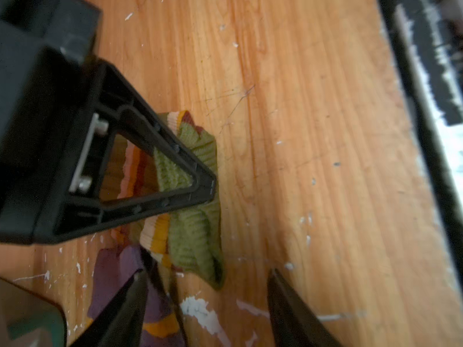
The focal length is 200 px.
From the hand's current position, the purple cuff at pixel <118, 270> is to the left.
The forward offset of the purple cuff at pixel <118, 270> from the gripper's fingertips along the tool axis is 36 millimeters.
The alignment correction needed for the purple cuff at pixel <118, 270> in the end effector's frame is 63 millimeters to the left and 41 millimeters down.
